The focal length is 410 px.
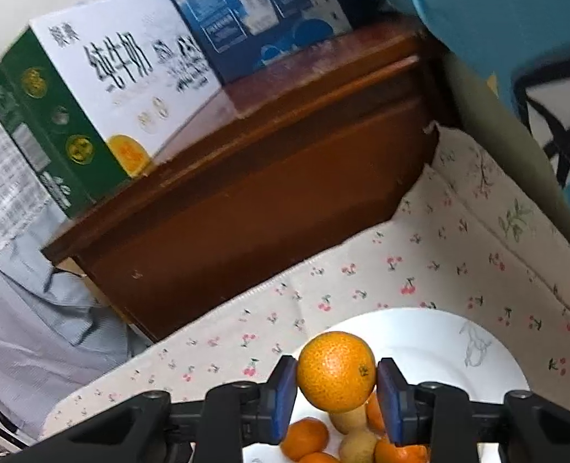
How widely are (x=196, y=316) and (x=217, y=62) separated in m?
0.38

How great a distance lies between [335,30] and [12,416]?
0.94 metres

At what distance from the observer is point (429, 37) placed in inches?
11.80

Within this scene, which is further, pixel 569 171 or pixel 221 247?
pixel 221 247

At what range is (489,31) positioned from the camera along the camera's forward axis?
0.18 meters

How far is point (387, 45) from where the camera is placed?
30.7 cm

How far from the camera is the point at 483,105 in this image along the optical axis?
0.863ft

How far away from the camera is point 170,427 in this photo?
0.09 meters

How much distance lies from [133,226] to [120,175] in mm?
67

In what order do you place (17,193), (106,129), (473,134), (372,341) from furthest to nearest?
1. (17,193)
2. (106,129)
3. (473,134)
4. (372,341)

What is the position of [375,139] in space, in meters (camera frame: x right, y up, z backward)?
(0.081, 0.086, -0.367)

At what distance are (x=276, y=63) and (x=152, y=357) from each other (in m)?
0.41

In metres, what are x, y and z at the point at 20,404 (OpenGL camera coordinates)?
(-0.527, -0.314, -0.627)

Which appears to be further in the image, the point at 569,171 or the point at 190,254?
the point at 190,254

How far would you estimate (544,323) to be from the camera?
0.21 metres

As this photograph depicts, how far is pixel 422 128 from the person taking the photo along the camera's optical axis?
0.36 metres

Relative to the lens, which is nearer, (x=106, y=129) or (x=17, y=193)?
(x=106, y=129)

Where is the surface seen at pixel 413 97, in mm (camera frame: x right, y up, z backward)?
(112, 123, -343)

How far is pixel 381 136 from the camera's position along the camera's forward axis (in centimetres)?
36.5

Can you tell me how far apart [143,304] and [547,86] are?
485 millimetres

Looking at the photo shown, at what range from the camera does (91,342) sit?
0.68 m

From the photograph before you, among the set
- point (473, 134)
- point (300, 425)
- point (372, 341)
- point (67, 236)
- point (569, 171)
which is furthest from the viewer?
point (67, 236)

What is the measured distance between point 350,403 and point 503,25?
0.18m
